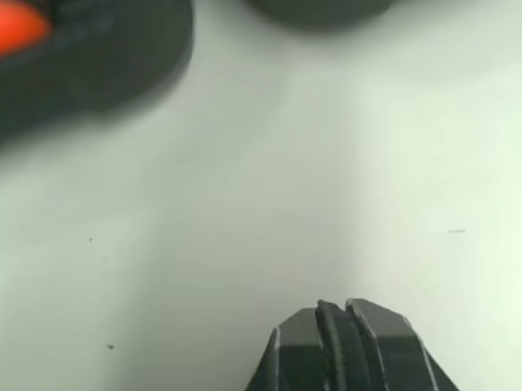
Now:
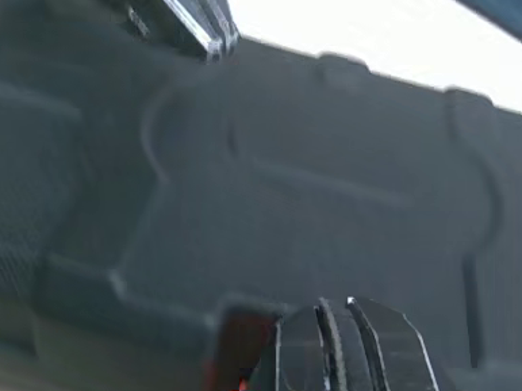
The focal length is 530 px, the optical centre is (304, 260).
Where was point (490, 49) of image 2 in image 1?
out of view
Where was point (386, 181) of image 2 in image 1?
out of view
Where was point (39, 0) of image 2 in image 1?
out of view
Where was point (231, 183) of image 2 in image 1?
out of view
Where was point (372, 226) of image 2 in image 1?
out of view
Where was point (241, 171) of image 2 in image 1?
out of view
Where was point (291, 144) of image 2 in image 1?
out of view
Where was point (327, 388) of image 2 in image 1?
on the gripper
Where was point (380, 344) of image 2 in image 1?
on the gripper
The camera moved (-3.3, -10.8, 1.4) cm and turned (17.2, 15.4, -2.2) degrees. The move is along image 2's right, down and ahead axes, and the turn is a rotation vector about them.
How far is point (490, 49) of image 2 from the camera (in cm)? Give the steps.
Match in image 1: out of view, so can't triangulate
Depth ≈ 38.6 cm
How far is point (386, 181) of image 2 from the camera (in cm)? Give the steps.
Match in image 1: out of view, so can't triangulate
Depth ≈ 14.0 cm
